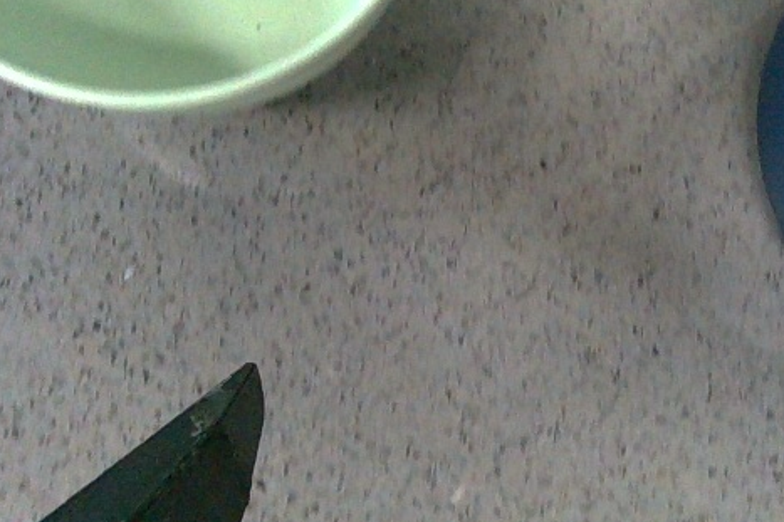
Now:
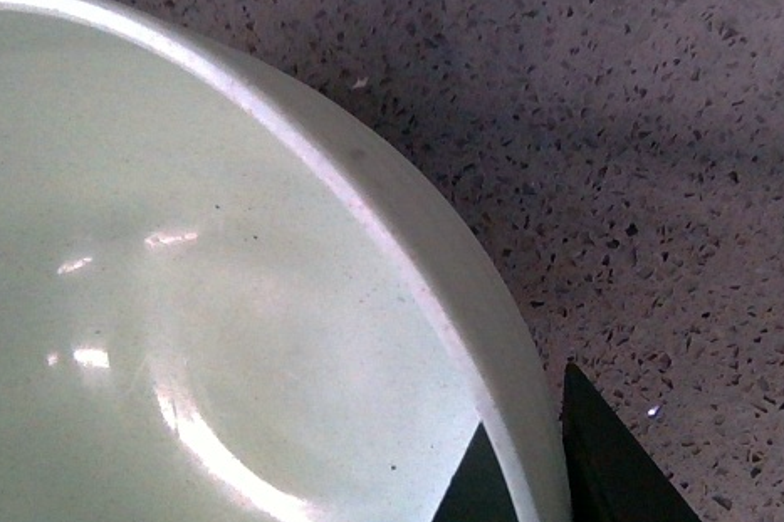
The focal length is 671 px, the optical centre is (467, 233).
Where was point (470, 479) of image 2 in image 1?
on the gripper
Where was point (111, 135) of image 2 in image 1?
out of view
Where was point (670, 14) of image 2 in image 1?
out of view
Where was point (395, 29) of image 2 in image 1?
out of view
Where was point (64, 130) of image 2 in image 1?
out of view
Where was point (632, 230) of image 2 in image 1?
out of view
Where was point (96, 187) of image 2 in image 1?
out of view
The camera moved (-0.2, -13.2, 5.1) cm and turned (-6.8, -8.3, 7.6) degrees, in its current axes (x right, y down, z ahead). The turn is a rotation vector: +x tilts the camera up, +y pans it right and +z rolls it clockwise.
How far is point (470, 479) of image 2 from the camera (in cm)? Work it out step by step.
Same point in image 1: it moves with the camera, so can't triangulate
Depth: about 7.4 cm
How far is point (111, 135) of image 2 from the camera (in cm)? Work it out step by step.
Same point in image 1: out of view, so can't triangulate
Depth: about 11.6 cm
